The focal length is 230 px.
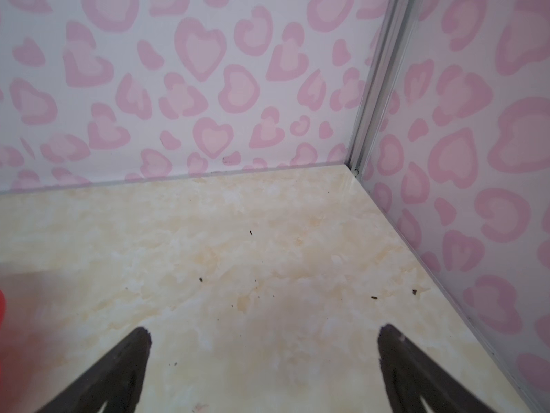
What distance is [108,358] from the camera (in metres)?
0.07

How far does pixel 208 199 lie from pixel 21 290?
248mm

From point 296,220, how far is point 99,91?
35.7cm

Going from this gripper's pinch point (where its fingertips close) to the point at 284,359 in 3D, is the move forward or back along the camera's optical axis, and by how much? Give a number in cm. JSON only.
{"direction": "forward", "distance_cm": 13.5}

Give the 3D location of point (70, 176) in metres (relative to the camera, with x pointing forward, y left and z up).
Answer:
(0.407, 0.379, 0.052)

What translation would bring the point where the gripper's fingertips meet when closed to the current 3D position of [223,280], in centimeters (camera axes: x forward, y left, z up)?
(19.0, 5.8, -3.5)

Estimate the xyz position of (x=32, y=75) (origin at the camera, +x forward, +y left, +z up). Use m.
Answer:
(0.311, 0.347, 0.176)

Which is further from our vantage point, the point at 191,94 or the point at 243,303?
the point at 191,94

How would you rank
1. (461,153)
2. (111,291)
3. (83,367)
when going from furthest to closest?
(461,153) > (111,291) > (83,367)

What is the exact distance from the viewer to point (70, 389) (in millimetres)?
61

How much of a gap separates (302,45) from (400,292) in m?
0.36

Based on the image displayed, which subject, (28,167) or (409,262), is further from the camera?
(28,167)

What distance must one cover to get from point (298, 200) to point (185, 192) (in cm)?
19.6

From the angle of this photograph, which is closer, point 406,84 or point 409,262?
point 409,262

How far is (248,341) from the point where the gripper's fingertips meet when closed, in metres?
0.17

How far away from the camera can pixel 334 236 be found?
0.35m

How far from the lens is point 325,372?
0.23 meters

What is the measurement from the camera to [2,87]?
0.31 meters

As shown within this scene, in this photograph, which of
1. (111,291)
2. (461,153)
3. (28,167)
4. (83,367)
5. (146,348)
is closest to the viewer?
(146,348)

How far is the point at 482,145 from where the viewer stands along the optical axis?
0.968 feet

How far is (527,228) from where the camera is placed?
0.862ft

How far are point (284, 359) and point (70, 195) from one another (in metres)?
0.41

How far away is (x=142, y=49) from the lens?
325mm

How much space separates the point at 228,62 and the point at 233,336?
1.186 feet

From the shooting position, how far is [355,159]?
1.659 ft

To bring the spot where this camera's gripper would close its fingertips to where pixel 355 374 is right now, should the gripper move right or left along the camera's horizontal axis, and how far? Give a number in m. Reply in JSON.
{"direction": "right", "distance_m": 0.083}

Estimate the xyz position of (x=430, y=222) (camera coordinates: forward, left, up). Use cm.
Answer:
(37.5, -24.1, -2.3)
